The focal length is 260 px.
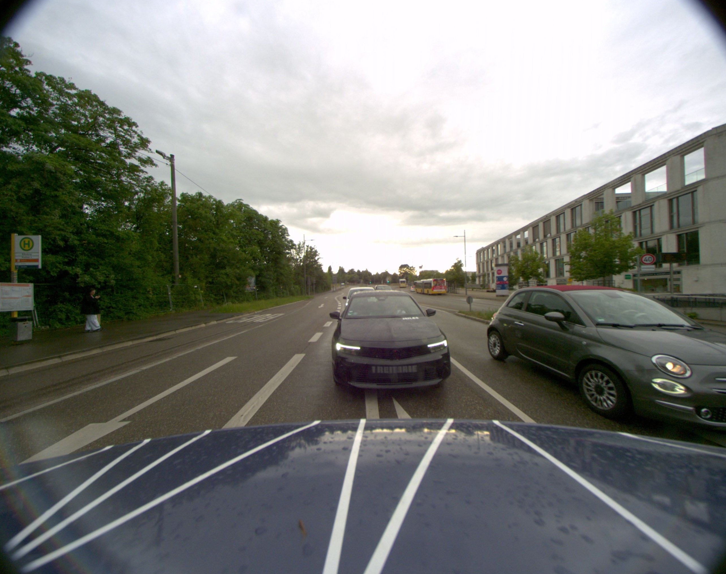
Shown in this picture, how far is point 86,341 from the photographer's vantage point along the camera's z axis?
361 inches

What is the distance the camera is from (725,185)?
23.1 m

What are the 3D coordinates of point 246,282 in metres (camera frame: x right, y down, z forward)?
(-12.54, -0.42, 27.74)

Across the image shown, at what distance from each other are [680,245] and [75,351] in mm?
45986

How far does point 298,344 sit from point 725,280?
124 ft

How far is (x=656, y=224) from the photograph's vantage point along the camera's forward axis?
2894 cm

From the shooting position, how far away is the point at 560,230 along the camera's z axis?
1858 inches

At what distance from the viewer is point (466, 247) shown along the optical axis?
40586 mm

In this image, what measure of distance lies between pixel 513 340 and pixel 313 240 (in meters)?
40.2

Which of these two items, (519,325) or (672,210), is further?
(672,210)

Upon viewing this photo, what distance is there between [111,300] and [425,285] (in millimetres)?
46872

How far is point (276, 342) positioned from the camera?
27.4ft

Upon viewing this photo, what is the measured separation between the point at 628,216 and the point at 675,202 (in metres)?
5.41

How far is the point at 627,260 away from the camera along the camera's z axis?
677 inches

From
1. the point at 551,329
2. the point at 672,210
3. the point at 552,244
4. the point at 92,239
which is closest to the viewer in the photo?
the point at 551,329

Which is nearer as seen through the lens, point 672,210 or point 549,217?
point 672,210

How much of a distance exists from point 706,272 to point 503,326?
3531 cm

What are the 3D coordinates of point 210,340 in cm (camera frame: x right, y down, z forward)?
(-560, 196, 948)

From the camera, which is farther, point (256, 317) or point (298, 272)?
point (298, 272)

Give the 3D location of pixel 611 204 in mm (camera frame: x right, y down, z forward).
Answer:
(33654, -11121, 35027)

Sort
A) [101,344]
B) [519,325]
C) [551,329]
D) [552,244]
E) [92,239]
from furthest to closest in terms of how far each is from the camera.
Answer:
[552,244]
[92,239]
[101,344]
[519,325]
[551,329]

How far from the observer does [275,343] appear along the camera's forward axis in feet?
27.0

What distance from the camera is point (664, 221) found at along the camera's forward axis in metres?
28.0
